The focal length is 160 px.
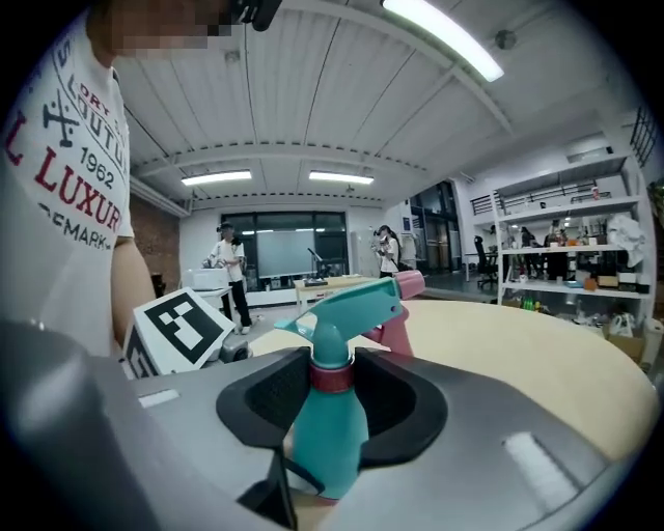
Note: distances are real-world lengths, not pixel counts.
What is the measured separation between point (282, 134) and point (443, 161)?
9.786ft

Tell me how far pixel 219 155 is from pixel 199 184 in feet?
4.646

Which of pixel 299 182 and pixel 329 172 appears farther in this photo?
pixel 299 182

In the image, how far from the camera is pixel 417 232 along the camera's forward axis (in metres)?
4.960

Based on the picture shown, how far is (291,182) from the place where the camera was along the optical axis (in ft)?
10.535

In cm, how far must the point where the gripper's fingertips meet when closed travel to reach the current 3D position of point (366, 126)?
270.0

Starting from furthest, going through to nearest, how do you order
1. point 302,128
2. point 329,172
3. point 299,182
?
point 299,182, point 329,172, point 302,128

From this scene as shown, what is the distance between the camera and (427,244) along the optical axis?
5.020 meters

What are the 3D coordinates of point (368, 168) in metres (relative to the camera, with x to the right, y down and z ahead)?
(0.737, -2.087, 2.836)

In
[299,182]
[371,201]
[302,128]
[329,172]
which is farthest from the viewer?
[371,201]

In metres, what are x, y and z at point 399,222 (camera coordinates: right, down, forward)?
(2.283, -1.639, 4.972)

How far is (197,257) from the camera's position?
333.9 cm

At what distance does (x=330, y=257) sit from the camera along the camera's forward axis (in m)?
4.617

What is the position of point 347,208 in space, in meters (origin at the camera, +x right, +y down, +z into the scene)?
(0.425, -1.828, 4.457)

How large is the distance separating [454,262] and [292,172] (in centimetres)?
636.0

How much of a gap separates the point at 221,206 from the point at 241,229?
0.803 meters

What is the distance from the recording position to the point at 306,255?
441.2 cm

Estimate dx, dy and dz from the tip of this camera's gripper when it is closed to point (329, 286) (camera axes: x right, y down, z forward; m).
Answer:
(-0.027, 0.117, 1.531)

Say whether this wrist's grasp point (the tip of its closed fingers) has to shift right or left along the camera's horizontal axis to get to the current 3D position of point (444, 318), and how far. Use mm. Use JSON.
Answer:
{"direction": "right", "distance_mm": 413}

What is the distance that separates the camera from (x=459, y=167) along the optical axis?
2173 millimetres

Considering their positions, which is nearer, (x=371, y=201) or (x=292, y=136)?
(x=292, y=136)

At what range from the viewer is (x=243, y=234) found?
3.888m

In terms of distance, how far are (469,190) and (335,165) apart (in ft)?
22.126

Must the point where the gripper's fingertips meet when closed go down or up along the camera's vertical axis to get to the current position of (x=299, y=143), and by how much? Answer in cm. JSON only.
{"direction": "up", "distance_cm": 203.1}

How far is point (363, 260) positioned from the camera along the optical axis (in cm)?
410.4

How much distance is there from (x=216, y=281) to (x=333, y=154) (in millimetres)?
2558

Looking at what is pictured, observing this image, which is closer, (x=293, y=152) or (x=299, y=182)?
(x=293, y=152)
